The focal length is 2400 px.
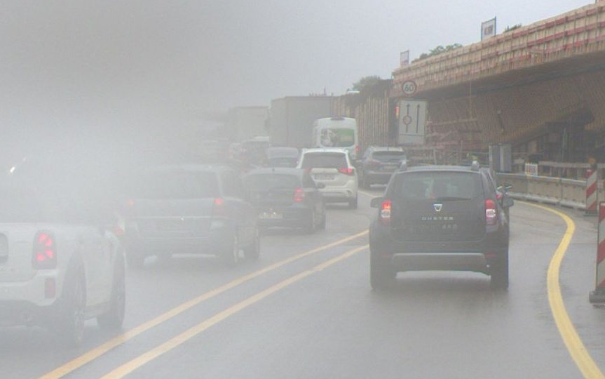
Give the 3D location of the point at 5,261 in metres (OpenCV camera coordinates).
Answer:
(-2.56, 0.61, 20.61)

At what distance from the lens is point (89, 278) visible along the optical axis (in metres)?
20.7

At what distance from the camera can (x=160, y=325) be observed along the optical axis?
24486 mm

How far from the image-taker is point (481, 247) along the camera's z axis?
2930 centimetres

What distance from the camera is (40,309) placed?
2058 centimetres

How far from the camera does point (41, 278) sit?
2062 centimetres

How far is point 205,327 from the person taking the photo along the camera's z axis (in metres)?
23.8

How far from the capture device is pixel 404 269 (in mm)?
30343

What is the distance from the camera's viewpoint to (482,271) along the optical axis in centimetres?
3109

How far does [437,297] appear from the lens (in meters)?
29.1

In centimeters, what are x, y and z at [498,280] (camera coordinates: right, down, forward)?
(238, 109, 2913)

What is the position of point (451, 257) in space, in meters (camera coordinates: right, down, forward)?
(1.87, 0.85, 30.20)
